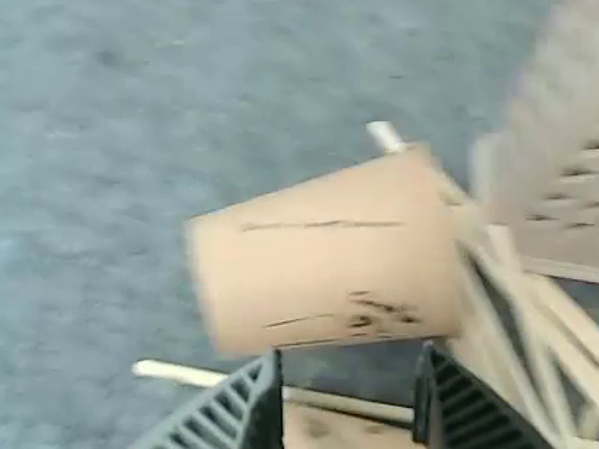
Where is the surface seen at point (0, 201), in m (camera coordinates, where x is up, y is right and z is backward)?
(0.008, -0.113, -0.266)

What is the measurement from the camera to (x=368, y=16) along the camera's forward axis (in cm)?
31.1

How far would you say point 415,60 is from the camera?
0.305 meters

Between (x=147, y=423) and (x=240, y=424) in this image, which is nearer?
(x=240, y=424)

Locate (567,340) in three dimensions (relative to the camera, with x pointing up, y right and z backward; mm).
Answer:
(-48, 111, -263)

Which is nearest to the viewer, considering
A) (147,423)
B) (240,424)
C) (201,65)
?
(240,424)

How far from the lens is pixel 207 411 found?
10.7 centimetres

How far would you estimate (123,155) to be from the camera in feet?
0.905

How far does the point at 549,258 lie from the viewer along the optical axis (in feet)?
0.860

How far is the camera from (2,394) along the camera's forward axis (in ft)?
0.793

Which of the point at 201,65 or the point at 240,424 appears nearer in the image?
the point at 240,424

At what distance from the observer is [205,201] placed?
0.272 metres

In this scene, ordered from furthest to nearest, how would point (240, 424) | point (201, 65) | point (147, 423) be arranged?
point (201, 65)
point (147, 423)
point (240, 424)

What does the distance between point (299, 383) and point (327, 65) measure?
0.462 ft

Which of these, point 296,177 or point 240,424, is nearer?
point 240,424

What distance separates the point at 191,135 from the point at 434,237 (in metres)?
0.126

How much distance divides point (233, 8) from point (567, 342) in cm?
20.7

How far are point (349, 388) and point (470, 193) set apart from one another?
4.02 inches

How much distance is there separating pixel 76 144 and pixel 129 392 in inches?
4.00

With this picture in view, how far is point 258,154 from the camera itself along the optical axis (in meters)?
0.281

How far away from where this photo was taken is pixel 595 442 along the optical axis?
247mm

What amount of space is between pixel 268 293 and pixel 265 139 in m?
0.095

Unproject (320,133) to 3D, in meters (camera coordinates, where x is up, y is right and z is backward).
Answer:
(0.039, 0.009, -0.287)
